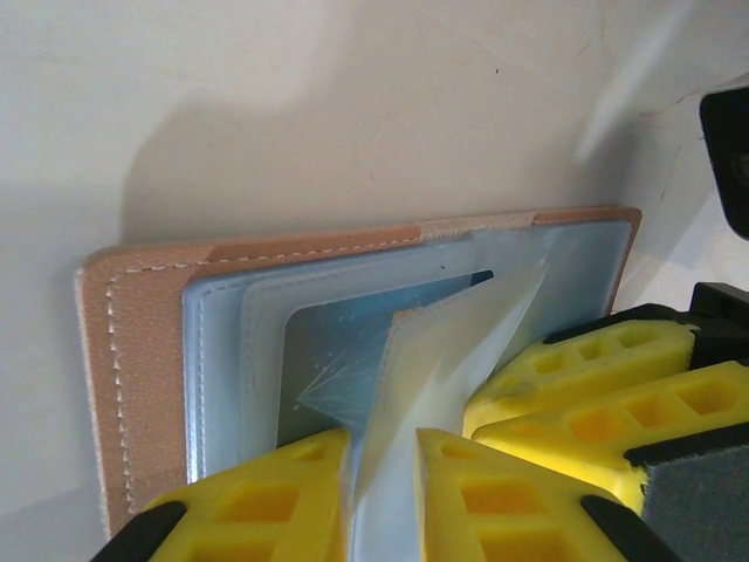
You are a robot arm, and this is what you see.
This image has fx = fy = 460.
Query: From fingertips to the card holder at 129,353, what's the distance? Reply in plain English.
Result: Distance from the claw tips to the card holder at 129,353 is estimated at 5.2 cm.
